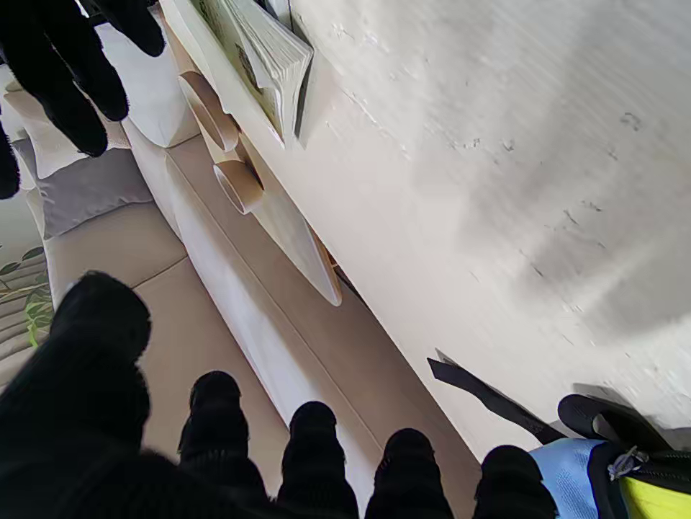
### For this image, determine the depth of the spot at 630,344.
16.3cm

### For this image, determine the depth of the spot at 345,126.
30.7cm

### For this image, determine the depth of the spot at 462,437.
43.7cm

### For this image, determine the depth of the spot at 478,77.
16.4cm

